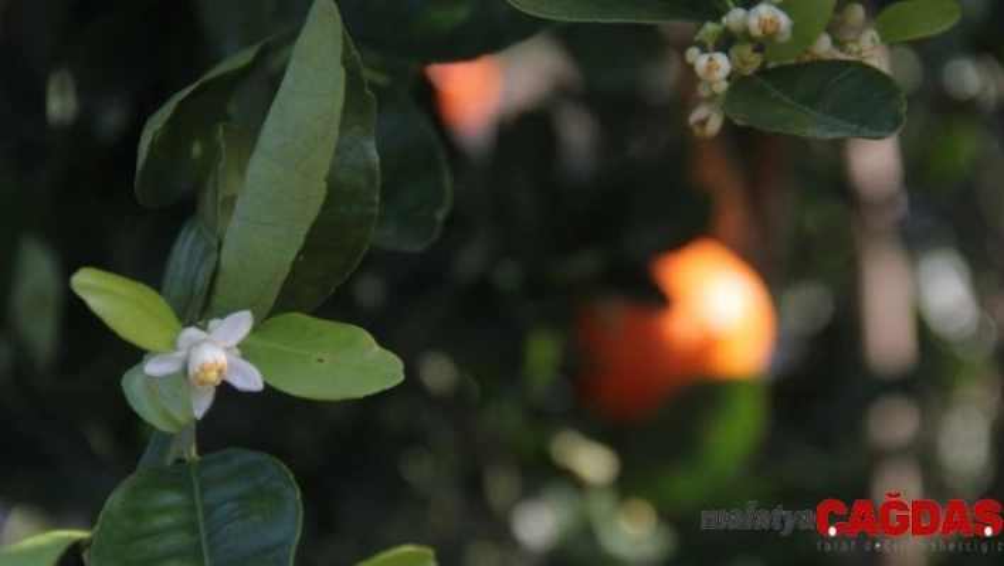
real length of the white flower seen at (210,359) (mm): 29
